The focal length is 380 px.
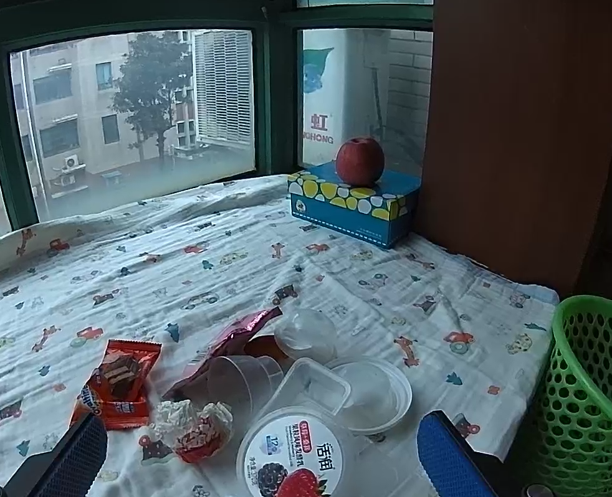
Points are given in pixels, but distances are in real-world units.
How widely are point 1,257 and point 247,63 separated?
0.696 meters

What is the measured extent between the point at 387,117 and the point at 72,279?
1.082 metres

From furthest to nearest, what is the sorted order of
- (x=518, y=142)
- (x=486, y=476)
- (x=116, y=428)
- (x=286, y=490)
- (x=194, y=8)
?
1. (x=194, y=8)
2. (x=518, y=142)
3. (x=116, y=428)
4. (x=286, y=490)
5. (x=486, y=476)

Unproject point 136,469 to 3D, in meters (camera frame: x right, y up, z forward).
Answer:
(-0.135, -0.177, 0.250)

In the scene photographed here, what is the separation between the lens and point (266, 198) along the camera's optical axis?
839mm

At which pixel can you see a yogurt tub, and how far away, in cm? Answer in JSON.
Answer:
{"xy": [291, 459], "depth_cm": 24.3}

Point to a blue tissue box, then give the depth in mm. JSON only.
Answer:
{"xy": [353, 204], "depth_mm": 638}

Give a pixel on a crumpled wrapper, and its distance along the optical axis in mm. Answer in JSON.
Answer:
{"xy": [193, 429], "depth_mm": 254}

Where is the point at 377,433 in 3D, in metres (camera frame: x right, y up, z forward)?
(0.065, -0.155, 0.299)

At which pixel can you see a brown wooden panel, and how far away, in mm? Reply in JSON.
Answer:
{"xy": [520, 70], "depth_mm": 444}

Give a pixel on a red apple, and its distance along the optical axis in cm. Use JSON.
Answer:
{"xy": [358, 160], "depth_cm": 63.1}

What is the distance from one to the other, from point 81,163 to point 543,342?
82.3 centimetres

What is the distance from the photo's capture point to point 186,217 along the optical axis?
2.447ft

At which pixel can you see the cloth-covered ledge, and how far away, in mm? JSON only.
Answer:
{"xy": [9, 319], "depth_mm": 426}

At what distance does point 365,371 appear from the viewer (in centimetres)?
36.2

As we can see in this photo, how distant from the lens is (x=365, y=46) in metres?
1.072

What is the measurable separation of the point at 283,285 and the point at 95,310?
0.262 m

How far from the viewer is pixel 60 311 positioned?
1.488ft

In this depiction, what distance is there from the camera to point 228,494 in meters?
0.248

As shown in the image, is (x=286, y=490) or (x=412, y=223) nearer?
(x=286, y=490)

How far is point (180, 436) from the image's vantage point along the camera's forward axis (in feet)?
0.814

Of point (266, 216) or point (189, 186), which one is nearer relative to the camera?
point (266, 216)

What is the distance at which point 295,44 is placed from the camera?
0.877 m
